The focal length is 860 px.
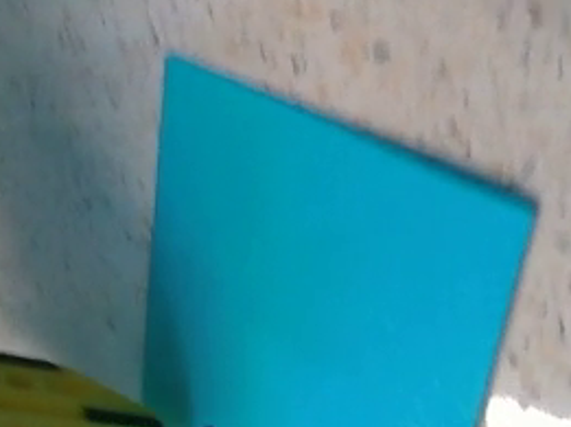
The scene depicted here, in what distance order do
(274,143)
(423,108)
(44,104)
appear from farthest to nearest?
1. (44,104)
2. (274,143)
3. (423,108)

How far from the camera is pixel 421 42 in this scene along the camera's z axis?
0.154 meters

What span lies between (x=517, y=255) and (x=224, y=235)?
0.074 m

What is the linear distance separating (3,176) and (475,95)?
0.563 feet

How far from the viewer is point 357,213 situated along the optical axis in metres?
0.174

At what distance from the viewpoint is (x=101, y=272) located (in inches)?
9.61

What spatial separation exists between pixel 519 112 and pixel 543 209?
0.016 metres

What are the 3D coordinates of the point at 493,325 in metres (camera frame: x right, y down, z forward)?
(0.037, 0.020, 0.160)

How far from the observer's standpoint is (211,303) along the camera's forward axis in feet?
0.701

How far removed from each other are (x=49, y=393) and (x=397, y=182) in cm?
11.3

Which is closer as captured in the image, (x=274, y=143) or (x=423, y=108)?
(x=423, y=108)

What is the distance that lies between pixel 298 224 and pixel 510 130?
0.179 feet

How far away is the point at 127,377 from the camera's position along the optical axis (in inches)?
9.75

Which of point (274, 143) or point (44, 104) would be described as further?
point (44, 104)

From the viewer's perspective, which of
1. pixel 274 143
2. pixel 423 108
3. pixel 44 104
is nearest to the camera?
pixel 423 108

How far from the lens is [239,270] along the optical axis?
0.202 m

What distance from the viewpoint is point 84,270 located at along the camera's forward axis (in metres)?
0.250

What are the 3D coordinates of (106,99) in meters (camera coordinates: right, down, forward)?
(-0.047, -0.030, 0.221)

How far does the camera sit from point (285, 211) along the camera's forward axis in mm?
187

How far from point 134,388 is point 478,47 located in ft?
0.487

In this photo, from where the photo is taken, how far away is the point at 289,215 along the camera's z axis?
0.187 meters

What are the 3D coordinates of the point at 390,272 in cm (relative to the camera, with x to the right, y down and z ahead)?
(2.0, 1.1, 17.2)
